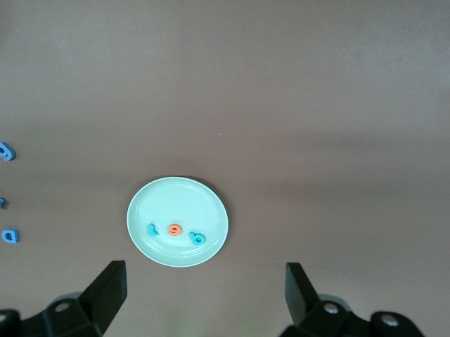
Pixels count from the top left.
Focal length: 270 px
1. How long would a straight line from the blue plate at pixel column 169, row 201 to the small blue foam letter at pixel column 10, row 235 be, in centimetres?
36.0 cm
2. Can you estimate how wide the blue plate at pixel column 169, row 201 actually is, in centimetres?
19.7 cm
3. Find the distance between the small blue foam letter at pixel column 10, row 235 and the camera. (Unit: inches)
22.6 in
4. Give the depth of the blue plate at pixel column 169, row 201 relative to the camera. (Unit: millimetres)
539 mm
